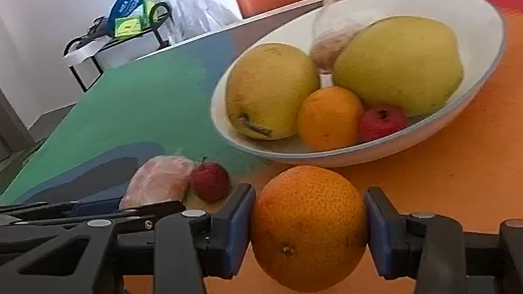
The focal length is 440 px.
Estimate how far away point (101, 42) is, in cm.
198.9
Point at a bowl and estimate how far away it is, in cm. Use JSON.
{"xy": [479, 28], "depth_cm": 27.4}
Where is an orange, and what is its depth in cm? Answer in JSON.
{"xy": [310, 217], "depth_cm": 11.3}
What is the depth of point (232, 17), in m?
2.102
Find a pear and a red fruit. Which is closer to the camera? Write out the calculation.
Pear: at (271, 81), depth ≈ 25.3 cm
Red fruit: at (382, 120), depth ≈ 22.8 cm
Depths: 22.8 < 25.3
Answer: red fruit
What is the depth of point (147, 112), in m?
0.428
